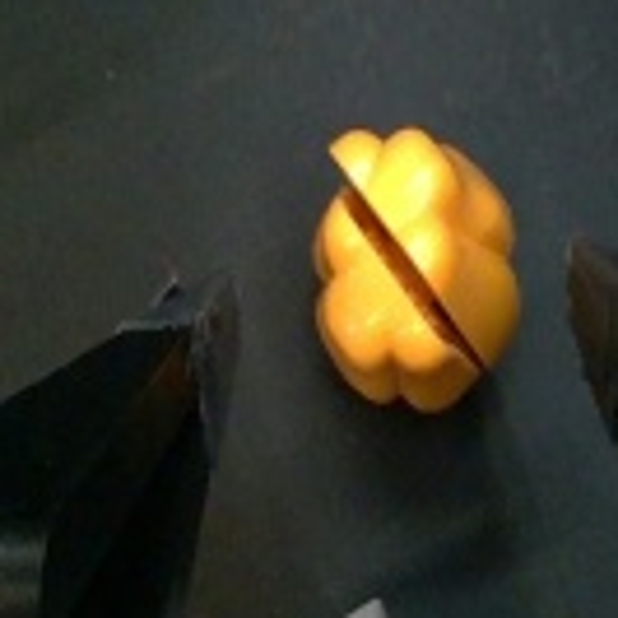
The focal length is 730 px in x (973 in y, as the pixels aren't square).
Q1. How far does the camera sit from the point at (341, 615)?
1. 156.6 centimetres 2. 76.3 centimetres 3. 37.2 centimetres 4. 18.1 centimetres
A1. 4.

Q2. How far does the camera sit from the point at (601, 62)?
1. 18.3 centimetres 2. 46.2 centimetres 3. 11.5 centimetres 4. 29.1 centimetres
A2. 1.

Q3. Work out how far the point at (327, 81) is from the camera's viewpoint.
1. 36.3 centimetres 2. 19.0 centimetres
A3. 2.

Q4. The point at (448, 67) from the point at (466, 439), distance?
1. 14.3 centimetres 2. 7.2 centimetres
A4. 2.

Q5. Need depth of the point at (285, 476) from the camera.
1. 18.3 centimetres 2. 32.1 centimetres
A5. 1.

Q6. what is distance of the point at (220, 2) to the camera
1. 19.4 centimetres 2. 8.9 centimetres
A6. 1.

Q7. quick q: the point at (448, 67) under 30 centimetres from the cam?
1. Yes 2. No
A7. 1.

